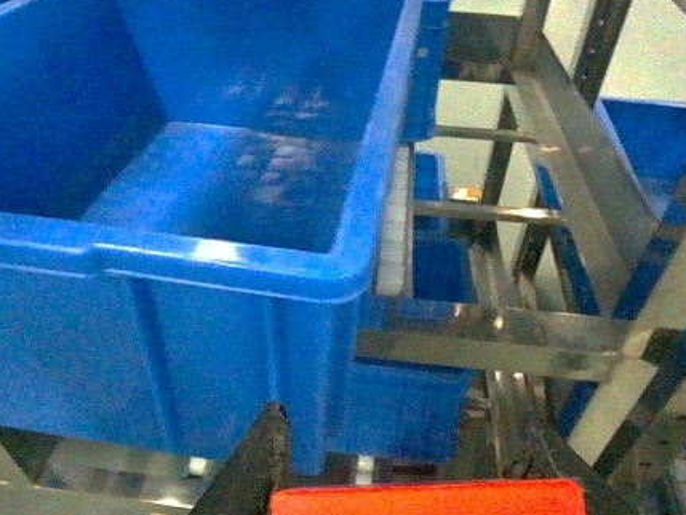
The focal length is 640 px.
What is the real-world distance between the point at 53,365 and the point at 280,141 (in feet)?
1.456

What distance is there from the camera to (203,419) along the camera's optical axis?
35.1 cm

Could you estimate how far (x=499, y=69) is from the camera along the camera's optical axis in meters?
1.065

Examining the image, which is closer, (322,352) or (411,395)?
(322,352)

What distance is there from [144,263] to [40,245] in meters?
0.044

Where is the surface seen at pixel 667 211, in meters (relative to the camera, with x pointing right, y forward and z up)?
(0.224, 0.440, 0.031)

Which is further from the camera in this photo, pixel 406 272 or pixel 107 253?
pixel 406 272

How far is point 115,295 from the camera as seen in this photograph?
0.292 meters

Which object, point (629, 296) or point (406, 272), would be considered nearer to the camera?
point (629, 296)

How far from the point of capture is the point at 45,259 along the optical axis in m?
0.271

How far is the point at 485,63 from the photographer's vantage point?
1071 mm

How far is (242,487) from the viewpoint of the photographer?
71mm

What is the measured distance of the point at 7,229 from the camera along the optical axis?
278 millimetres

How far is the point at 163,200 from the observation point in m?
0.631

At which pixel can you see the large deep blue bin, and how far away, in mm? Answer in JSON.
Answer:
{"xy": [141, 175], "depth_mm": 667}

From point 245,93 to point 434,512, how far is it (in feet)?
2.301

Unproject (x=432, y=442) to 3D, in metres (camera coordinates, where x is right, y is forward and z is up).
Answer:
(0.121, 0.853, -0.250)

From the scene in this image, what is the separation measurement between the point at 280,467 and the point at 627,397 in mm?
508
